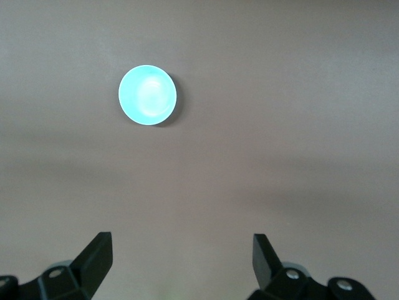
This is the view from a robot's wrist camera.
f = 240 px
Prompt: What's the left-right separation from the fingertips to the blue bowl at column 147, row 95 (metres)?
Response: left 0.102

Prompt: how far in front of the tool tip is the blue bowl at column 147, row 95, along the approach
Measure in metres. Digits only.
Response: 0.385

